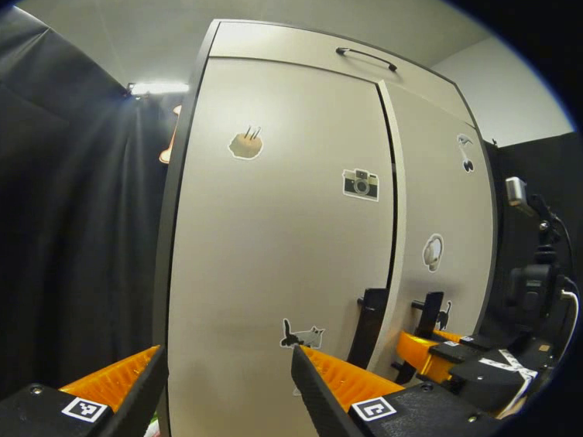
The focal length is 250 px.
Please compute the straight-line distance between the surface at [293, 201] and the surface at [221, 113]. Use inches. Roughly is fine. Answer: About 6 in.
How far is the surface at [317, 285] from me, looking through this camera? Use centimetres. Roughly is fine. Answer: About 25 cm.
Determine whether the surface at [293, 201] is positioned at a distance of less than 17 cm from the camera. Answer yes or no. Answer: No.
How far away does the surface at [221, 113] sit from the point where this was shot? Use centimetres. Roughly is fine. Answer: About 26 cm.
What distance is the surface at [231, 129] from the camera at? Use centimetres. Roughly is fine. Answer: About 25 cm.
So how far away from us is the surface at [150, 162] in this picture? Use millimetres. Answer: About 708 mm.
